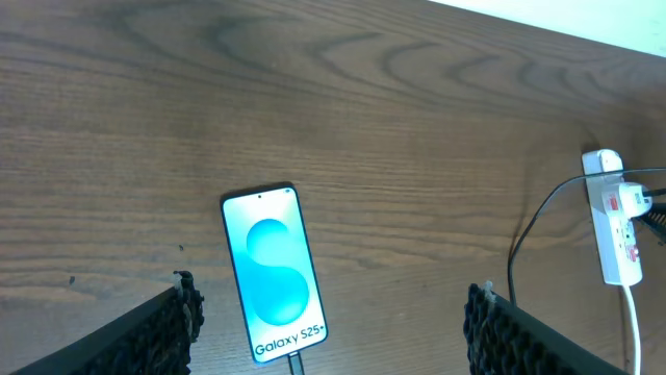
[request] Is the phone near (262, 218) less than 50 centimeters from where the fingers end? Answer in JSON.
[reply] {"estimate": true}
